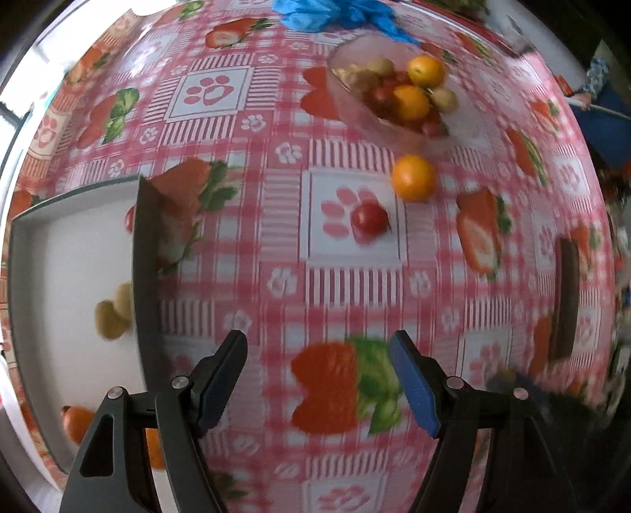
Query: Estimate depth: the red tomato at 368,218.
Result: about 6.0 inches
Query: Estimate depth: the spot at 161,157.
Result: about 6.1 inches
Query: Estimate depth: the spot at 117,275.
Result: about 5.5 inches
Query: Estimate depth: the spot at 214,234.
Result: about 6.2 inches
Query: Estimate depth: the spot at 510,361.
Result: about 7.0 inches
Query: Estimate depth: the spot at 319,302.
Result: about 6.4 inches
